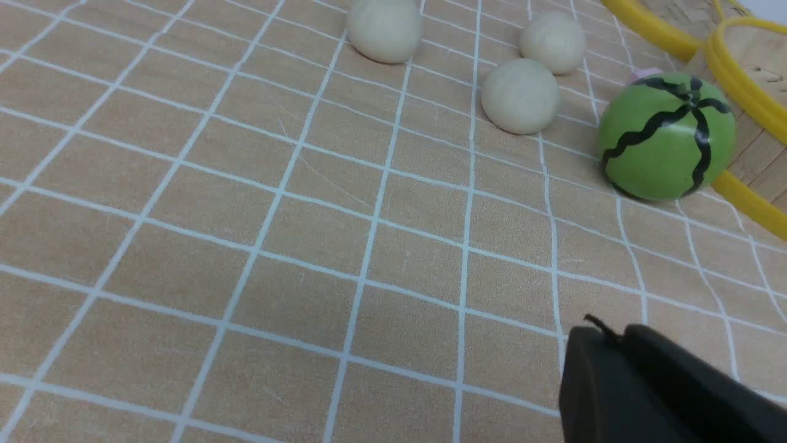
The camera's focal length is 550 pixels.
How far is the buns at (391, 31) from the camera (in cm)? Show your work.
True size ≈ 4.9 cm
Edge pixels: (346, 31), (422, 31)
Size in the image = 422 - 346 = 76 px
Depth = focal length × true size / size in the image = 550 × 4.9 / 76 = 35.5 cm
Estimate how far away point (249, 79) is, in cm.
31.6
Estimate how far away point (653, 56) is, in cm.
51.9
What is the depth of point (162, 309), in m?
0.210
